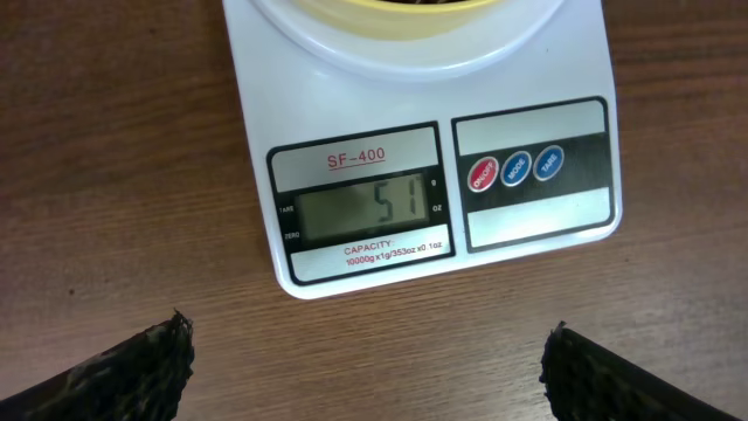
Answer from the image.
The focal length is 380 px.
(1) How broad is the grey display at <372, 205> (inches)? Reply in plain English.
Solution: Best guess: 0.7 in.
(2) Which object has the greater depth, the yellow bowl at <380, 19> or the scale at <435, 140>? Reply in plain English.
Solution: The scale, it's more distant.
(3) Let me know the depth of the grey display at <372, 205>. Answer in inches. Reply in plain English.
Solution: Estimated at 6.0 in.
